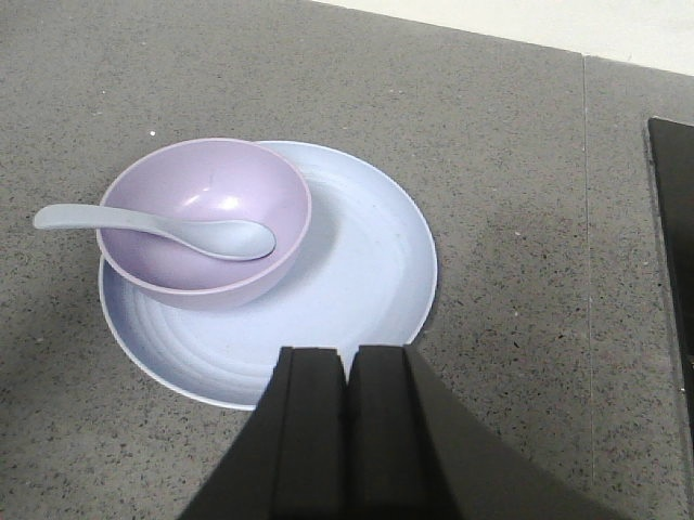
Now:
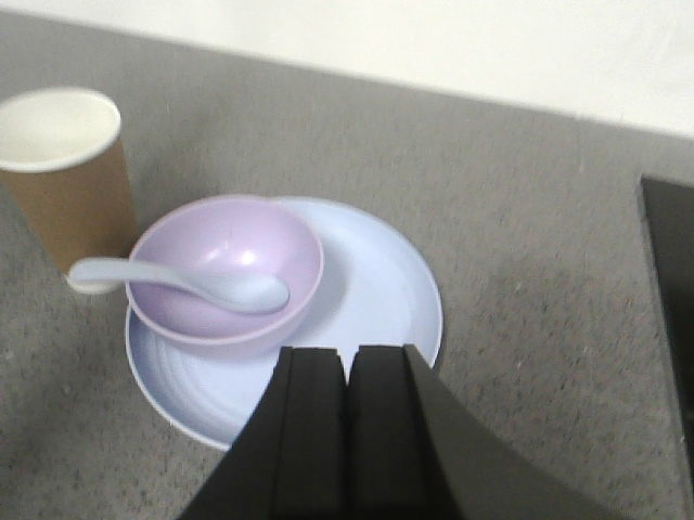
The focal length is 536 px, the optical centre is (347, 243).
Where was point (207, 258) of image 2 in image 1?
[186, 203]
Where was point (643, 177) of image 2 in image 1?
[651, 119]
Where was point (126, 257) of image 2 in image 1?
[97, 202]
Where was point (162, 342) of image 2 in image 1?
[139, 292]
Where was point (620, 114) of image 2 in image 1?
[629, 51]
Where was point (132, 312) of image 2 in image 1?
[105, 261]
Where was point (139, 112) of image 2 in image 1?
[113, 45]
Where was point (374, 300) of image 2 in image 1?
[366, 248]
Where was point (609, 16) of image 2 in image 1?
out of view
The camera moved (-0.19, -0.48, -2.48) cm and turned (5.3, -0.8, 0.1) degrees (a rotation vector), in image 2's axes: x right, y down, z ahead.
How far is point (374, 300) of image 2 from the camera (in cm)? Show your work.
In image 1: (366, 248)
Lens distortion: small
With the camera's turn undone = (366, 248) rotated by (-5.3, 0.8, -0.1) degrees = (374, 298)
Disparity in y = 298 − 300 = -2 px, too small to triangulate
Depth ≈ 42.3 cm
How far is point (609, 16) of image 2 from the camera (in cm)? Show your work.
In image 1: out of view, so can't triangulate
Depth ≈ 56.5 cm
